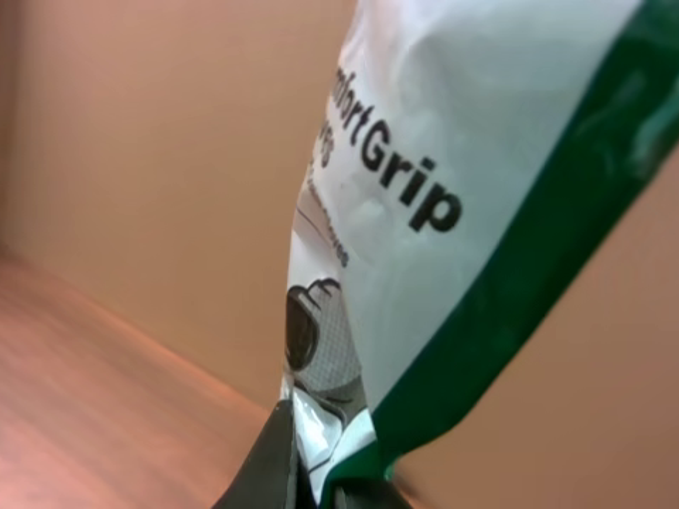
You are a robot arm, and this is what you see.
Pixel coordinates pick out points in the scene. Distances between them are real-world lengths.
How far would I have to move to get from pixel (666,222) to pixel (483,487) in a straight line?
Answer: 0.321 metres
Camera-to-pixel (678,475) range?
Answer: 0.425 metres
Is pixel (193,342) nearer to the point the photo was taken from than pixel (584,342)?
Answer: No
